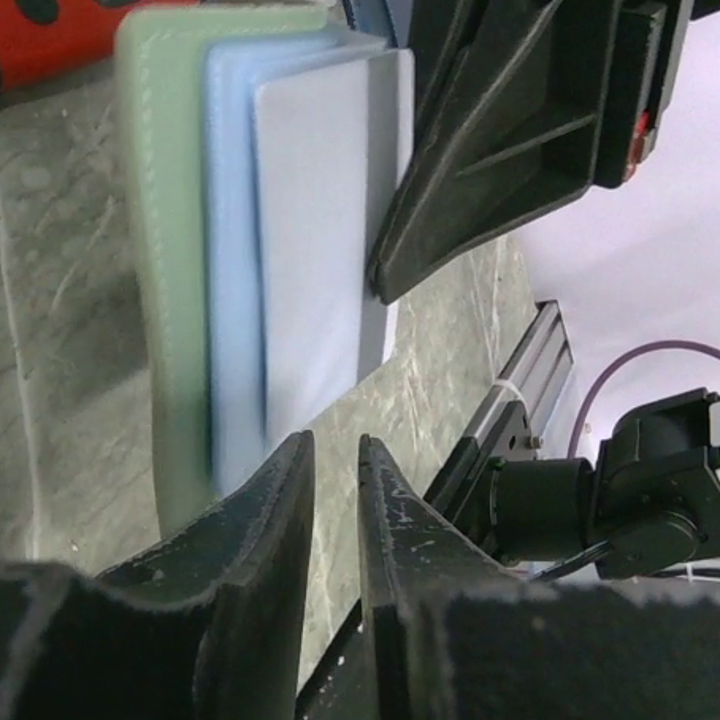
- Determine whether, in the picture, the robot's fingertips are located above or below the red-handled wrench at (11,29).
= below
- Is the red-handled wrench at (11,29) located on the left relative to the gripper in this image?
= yes
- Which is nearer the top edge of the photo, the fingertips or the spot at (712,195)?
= the spot at (712,195)
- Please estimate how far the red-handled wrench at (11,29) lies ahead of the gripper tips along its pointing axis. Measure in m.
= 0.100
